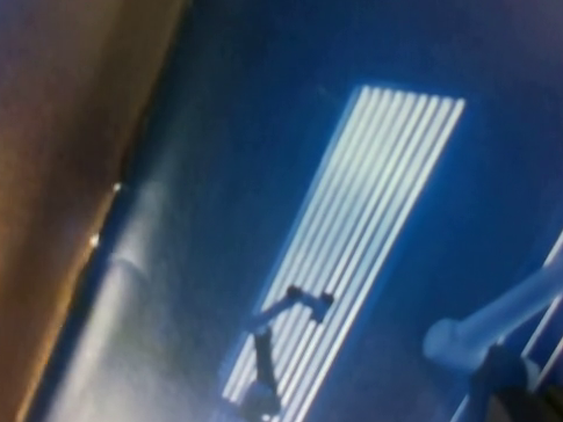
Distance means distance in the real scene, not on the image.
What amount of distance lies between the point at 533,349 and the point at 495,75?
47 mm

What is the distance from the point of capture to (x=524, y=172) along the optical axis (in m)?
0.119

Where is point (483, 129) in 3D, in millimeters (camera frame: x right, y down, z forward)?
(34, -14, 120)

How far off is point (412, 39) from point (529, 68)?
0.064 ft

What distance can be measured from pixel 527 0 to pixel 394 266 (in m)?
0.048

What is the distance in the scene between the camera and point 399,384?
129 mm

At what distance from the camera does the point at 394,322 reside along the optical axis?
128 millimetres

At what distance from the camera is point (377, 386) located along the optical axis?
0.130 metres

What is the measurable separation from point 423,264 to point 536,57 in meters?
0.039

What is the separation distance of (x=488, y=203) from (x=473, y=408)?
0.120 feet

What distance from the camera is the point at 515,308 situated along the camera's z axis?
0.122 metres

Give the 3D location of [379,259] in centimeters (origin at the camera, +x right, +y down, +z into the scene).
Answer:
(1.8, 0.9, 12.7)

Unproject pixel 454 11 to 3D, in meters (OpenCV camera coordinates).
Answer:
(0.028, -0.033, 0.119)

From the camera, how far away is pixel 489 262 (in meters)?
0.122

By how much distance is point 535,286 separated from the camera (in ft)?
0.396

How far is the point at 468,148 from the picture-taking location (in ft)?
0.397

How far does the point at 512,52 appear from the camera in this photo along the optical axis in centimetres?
11.8

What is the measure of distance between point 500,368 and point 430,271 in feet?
0.067
